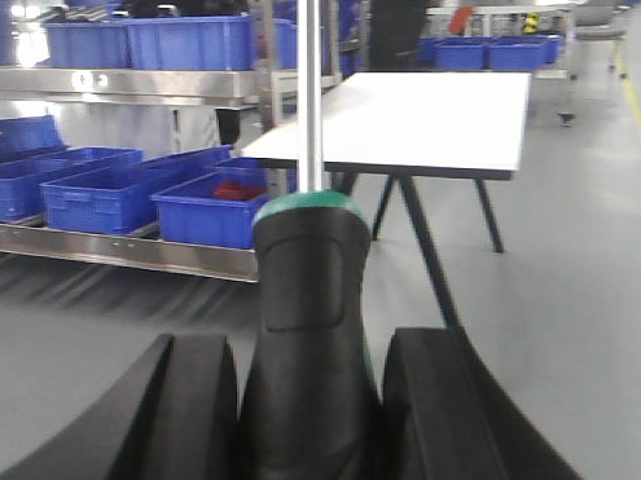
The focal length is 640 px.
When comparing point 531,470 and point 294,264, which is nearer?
point 531,470

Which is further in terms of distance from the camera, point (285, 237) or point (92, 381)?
point (92, 381)

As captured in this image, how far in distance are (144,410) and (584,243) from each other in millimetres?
2807

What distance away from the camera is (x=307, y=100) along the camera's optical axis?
0.572 feet

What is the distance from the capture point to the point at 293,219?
11.6 centimetres

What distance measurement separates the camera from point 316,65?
0.179 metres

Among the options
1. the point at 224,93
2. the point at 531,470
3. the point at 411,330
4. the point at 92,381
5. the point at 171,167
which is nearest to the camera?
the point at 531,470

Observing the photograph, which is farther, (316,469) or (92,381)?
(92,381)

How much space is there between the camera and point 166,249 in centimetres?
199.9

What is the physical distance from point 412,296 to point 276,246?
2242 mm

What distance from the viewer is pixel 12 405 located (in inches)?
73.31

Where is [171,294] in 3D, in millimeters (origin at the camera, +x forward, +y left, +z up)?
(2432, 564, -206)

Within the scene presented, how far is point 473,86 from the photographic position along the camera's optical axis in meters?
2.245

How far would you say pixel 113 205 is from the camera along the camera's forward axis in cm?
207.4

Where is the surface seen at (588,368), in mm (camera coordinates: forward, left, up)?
(1893, -775, -370)

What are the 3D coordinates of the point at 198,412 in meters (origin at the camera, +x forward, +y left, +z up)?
(0.088, 0.016, -0.023)

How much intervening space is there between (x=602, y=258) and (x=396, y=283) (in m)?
0.825

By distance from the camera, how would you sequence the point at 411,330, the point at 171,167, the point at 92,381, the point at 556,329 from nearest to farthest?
the point at 411,330 → the point at 92,381 → the point at 556,329 → the point at 171,167

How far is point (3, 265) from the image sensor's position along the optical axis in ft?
8.982

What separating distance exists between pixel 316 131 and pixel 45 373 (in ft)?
6.771

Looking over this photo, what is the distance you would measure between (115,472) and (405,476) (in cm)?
3.4

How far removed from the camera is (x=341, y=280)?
11.0 centimetres

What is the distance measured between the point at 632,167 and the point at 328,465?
385.0cm
